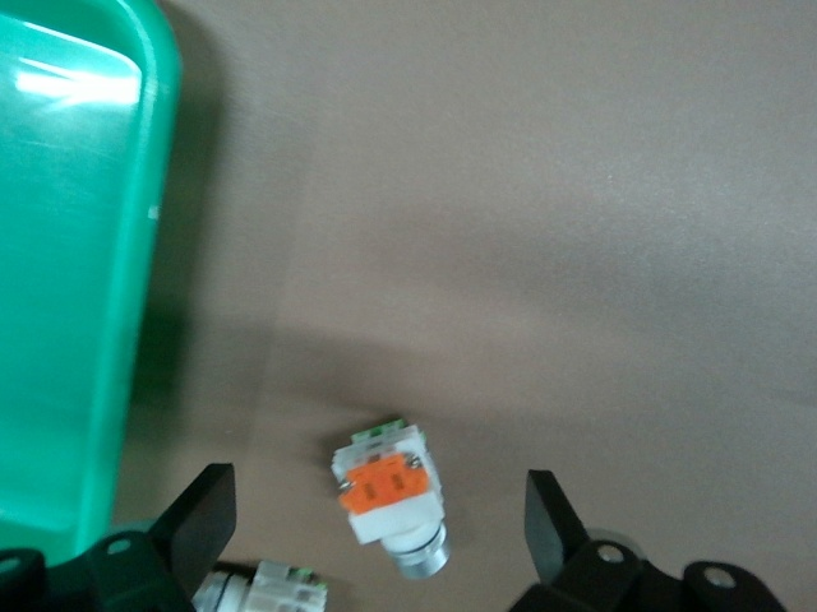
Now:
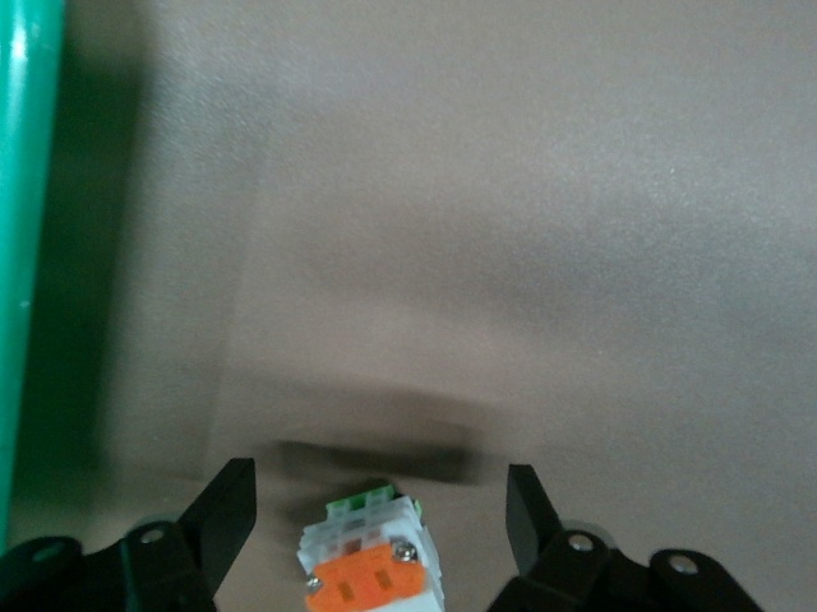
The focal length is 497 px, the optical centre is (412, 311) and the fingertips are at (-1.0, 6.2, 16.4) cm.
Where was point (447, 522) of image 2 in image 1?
[447, 451]
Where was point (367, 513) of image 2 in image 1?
[383, 437]
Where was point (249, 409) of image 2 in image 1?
[294, 360]
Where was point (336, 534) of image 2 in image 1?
[360, 452]
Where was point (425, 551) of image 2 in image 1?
[428, 464]
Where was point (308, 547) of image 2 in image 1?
[339, 462]
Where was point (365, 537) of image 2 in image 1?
[383, 451]
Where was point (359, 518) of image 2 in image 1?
[377, 441]
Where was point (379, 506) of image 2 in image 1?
[393, 433]
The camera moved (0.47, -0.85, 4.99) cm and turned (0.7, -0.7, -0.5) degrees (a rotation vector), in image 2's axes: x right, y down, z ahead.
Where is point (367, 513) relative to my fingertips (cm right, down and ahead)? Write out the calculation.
In image 1: (383, 437)
Lens distortion: small
Corrected for the turn = (383, 437) rotated by (-0.7, 0.7, 0.5) degrees = (388, 443)
Disparity in y = 443 - 513 = -70 px
Pixels from centre = 443 - 311 = 132 px
Depth = (focal length × move down - pixels from centre × move ahead) / disparity = (497 × (-0.85) - 132 × 4.99) / (-70) = (-422.45 - 658.68) / (-70) = -1081.13 / (-70) = 15.4 cm
Right of the camera = (x - centre x) × depth / focal length = (367 - 412) × 15.4 / 497 = -1.4 cm
Down from the camera = (y - centre y) × depth / focal length = (513 - 311) × 15.4 / 497 = 6.3 cm
From the fingertips = (right, down, depth) - fingertips = (-1.4, 6.3, 15.4) - (-1.0, 6.2, 16.4) = (-0.4, 0.1, -1.0) cm
Between the fingers? yes
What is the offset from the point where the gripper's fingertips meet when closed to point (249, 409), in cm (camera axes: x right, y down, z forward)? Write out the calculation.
In image 1: (294, 360)
Lens distortion: small
Corrected for the turn = (294, 360) rotated by (-0.7, 0.7, 0.5) degrees = (300, 365)
Disparity in x = 300 - 249 = 51 px
Pixels from centre = 300 - 412 = -112 px
Depth = (focal length × move right - pixels from centre × move ahead) / disparity = (497 × 0.47 - (-112) × 4.99) / 51 = (233.59 - (-558.88)) / 51 = 792.47 / 51 = 15.5 cm
Right of the camera = (x - centre x) × depth / focal length = (249 - 412) × 15.5 / 497 = -5.1 cm
Down from the camera = (y - centre y) × depth / focal length = (409 - 311) × 15.5 / 497 = 3.1 cm
From the fingertips = (right, down, depth) - fingertips = (-5.1, 3.1, 15.5) - (-1.0, 6.2, 16.4) = (-4.1, -3.1, -0.9) cm
Between the fingers? no
